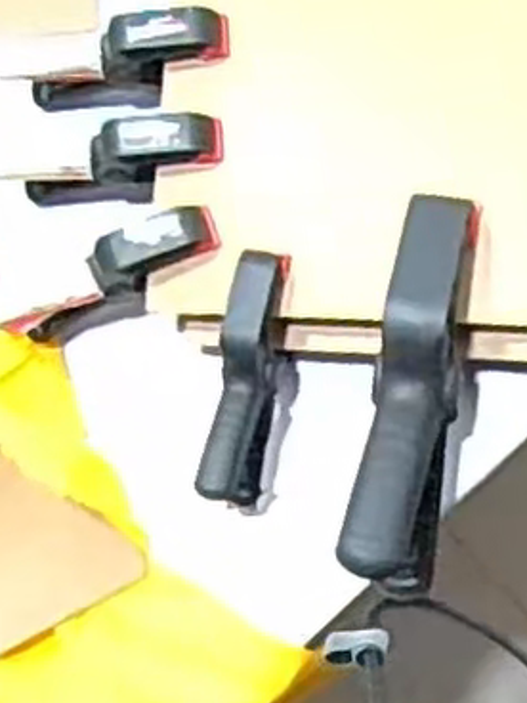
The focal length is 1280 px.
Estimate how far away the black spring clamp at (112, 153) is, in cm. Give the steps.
Edge pixels: (26, 181), (221, 160)
Physical size ~ 9.4 cm
Size in the image = sqrt((221 - 26)**2 + (181 - 160)**2) = 196 px
Depth = focal length * physical size / size in the image = 1280 * 9.4 / 196 = 61.4 cm
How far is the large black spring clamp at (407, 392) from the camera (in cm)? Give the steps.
Edge pixels: (445, 196), (379, 584)
Physical size ~ 17.2 cm
Size in the image = sqrt((445 - 379)**2 + (584 - 196)**2) = 394 px
Depth = focal length * physical size / size in the image = 1280 * 17.2 / 394 = 55.9 cm
